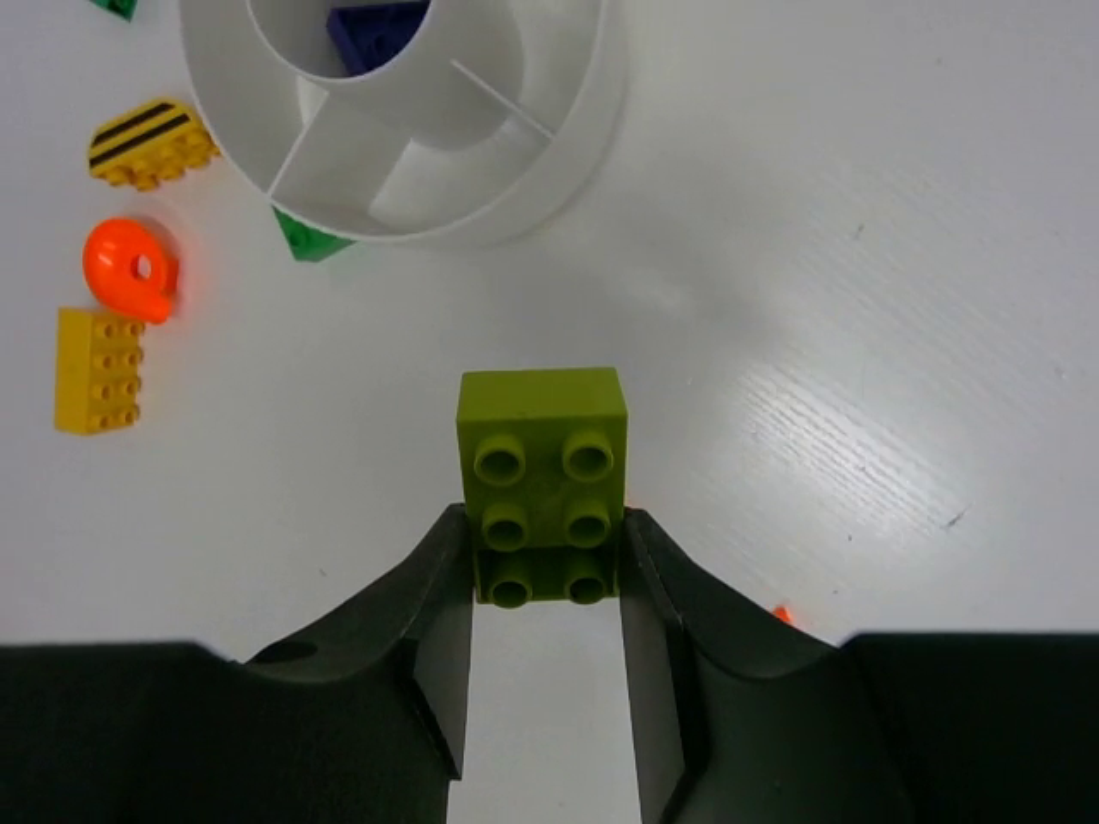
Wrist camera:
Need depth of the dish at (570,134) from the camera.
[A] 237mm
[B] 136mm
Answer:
A
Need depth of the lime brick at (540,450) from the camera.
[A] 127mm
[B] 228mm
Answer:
A
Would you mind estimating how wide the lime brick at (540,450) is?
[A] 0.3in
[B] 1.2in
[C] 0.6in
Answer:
B
